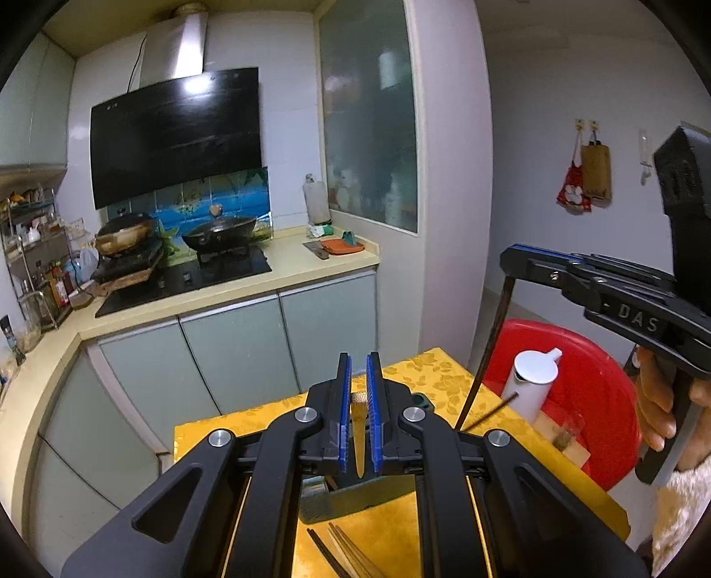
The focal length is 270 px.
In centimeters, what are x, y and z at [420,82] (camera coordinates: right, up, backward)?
(17.9, 58.0, -56.8)

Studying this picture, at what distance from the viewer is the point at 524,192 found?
5.373 feet

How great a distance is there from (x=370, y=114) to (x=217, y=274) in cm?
81.4

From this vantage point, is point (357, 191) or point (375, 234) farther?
point (357, 191)

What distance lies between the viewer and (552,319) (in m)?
1.67

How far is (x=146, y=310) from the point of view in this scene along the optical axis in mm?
717

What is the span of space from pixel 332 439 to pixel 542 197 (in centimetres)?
208.9

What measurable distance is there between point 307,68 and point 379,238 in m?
1.05

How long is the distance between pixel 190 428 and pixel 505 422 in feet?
2.10

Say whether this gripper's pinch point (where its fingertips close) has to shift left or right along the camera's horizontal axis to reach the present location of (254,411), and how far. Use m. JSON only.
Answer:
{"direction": "left", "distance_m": 0.208}

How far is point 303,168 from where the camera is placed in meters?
1.30

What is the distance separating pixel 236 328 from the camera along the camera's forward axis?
882 mm

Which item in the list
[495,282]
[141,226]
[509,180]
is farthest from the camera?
[495,282]

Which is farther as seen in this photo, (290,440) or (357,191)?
(357,191)

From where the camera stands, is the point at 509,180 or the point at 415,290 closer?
the point at 415,290

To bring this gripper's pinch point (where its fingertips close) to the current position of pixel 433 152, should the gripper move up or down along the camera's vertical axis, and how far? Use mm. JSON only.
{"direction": "up", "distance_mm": 428}

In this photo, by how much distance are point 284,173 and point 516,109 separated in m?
1.73

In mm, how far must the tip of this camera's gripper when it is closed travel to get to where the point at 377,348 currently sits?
1126

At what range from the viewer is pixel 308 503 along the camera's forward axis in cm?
25.7

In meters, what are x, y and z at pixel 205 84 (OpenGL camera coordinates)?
(-0.652, 0.921, -0.797)

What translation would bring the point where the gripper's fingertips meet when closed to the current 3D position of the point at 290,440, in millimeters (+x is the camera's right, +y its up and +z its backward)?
(-18, -6, 64)

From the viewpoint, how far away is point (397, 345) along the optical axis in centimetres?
105.8

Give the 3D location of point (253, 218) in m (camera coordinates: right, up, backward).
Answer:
(-0.398, 0.299, -0.999)

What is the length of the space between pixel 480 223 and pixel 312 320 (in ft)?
2.30

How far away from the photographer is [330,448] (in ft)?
0.23

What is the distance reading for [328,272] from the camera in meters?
0.96

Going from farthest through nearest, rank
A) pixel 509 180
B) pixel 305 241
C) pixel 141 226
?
pixel 509 180
pixel 305 241
pixel 141 226
